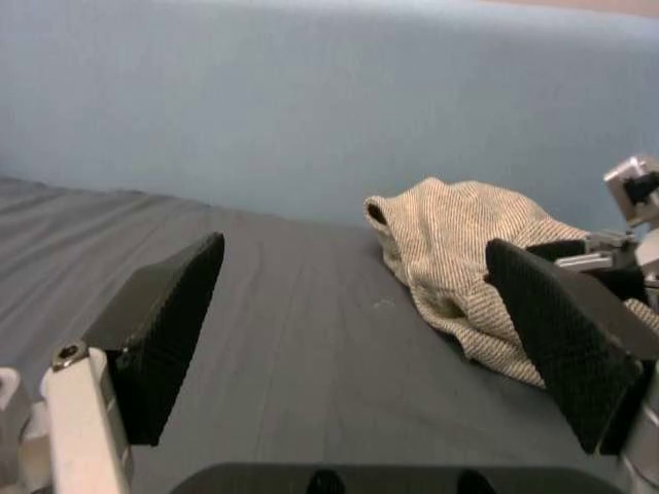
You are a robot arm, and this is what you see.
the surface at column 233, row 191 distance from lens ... 31.1 in.
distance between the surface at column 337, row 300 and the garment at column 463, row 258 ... 7.2 in.
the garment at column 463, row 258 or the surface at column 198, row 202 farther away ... The surface at column 198, row 202.
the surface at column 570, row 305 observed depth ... 3.4 in.
